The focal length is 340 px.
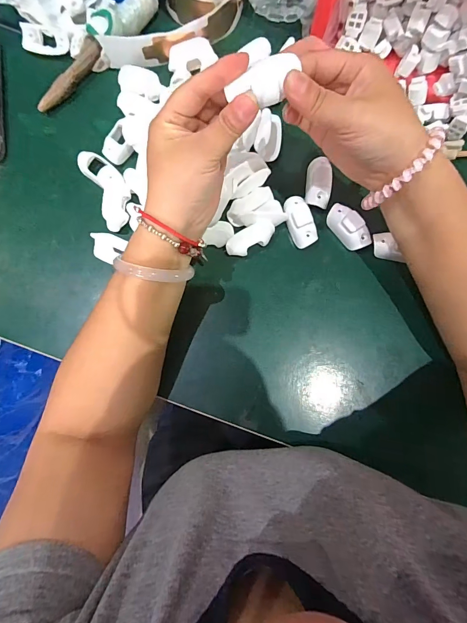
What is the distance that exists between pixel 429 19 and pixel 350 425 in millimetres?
398

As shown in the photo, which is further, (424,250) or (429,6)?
(429,6)

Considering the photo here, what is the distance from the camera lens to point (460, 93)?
1.106 feet

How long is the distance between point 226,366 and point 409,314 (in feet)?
0.636

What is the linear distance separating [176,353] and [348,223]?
215 millimetres

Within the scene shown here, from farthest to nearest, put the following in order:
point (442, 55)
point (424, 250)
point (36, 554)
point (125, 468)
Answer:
point (442, 55) > point (125, 468) > point (424, 250) > point (36, 554)

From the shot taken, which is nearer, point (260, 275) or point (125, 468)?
point (125, 468)

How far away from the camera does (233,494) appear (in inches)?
10.33

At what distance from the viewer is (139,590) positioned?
7.73 inches

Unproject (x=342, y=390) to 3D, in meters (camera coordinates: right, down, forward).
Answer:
(0.110, 0.080, 0.338)

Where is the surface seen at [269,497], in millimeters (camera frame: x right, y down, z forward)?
(27, 142, 257)

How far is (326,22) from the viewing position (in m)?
0.325

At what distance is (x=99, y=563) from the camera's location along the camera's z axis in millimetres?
221

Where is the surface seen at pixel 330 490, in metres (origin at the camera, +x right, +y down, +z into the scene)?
(0.068, 0.125, 0.236)

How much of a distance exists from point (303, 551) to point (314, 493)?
3.9cm

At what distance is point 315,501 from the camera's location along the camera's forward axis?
238mm

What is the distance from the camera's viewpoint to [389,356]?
13.46 inches

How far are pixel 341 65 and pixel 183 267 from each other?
18.6cm

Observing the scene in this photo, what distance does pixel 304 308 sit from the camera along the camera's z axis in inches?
13.83

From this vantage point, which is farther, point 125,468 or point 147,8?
point 147,8

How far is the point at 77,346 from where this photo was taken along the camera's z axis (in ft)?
0.945

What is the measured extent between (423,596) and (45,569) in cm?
20.4

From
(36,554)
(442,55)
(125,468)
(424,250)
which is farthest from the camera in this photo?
(442,55)
